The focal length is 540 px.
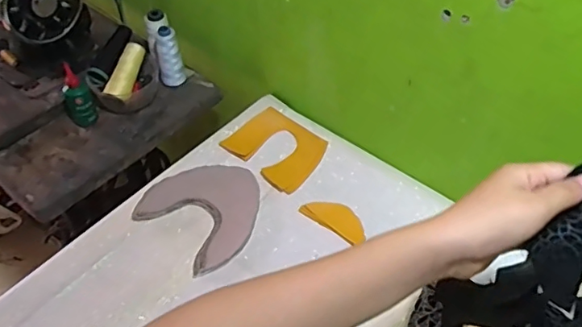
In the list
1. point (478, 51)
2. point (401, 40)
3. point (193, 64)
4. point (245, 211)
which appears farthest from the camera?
point (193, 64)

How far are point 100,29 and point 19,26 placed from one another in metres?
0.234

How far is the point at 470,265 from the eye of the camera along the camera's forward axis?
1.190ft

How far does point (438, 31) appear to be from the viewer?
26.55 inches

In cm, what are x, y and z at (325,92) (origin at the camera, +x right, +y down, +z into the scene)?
(5.7, -11.8, 90.1)

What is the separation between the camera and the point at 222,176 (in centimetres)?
85.0

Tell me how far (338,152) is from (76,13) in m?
0.520

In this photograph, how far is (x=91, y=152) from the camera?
36.14 inches

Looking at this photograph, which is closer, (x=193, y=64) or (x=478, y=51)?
(x=478, y=51)

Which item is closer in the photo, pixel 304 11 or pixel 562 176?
pixel 562 176

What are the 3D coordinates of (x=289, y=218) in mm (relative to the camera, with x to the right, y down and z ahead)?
(-2, 83, 812)

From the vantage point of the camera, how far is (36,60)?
102.0 centimetres

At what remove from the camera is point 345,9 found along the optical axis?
76.1cm

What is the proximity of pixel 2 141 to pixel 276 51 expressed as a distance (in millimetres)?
492

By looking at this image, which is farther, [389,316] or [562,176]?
[389,316]

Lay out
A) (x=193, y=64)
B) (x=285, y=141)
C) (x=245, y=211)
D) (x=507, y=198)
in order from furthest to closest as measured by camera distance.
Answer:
(x=193, y=64)
(x=285, y=141)
(x=245, y=211)
(x=507, y=198)

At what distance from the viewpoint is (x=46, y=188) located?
2.867 ft

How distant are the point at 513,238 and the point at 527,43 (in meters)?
0.341

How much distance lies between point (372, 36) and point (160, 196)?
1.270ft

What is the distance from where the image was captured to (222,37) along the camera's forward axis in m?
1.004

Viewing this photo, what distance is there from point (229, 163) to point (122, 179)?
0.515 m

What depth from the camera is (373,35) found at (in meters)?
0.748

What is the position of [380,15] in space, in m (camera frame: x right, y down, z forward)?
(0.119, -0.197, 0.724)
